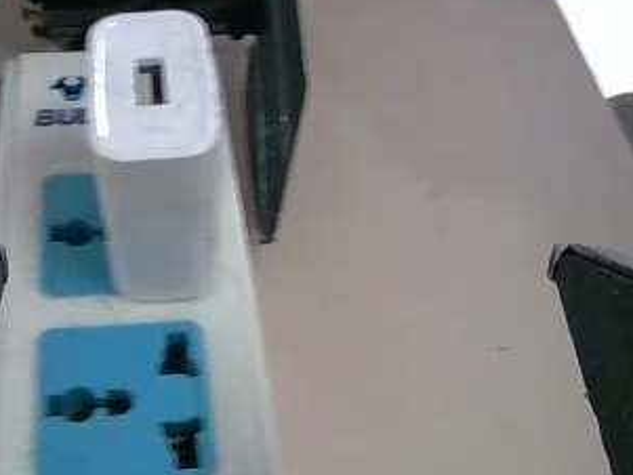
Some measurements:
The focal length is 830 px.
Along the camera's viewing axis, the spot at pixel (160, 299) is 17cm out.
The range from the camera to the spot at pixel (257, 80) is 23cm.
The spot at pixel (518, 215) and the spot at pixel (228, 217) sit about 11cm from each other.
